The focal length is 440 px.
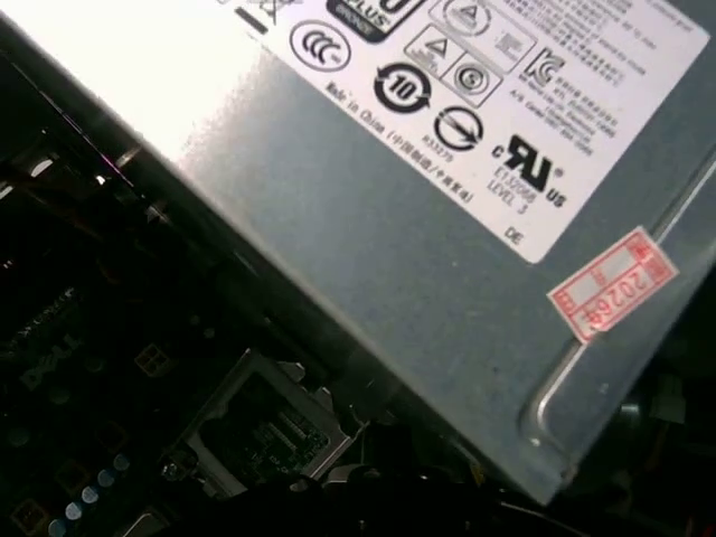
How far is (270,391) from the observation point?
0.18 meters

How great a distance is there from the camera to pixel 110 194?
18.8 cm

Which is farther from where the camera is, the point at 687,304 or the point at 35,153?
the point at 35,153

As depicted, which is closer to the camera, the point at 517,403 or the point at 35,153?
the point at 517,403

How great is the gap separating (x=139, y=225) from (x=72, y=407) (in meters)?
0.08

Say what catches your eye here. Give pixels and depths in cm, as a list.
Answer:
- grey metal power supply box (369, 257): 4.8 cm
- red sticker (614, 285): 4.9 cm

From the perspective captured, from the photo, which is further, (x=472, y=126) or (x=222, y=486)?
(x=222, y=486)

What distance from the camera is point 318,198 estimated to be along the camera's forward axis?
4.9cm

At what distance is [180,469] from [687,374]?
211mm

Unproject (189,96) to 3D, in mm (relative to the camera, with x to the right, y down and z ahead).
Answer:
(-19, -20, 50)

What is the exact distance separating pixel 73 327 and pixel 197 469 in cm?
7.7

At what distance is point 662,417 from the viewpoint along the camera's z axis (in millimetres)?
187

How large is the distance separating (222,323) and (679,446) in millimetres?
201

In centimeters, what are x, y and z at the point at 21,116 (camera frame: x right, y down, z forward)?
(-11.0, -5.1, 14.2)

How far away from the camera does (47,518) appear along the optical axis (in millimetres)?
157

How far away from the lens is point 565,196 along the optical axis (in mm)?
51

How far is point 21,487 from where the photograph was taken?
163 millimetres

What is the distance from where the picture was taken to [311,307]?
0.05 m
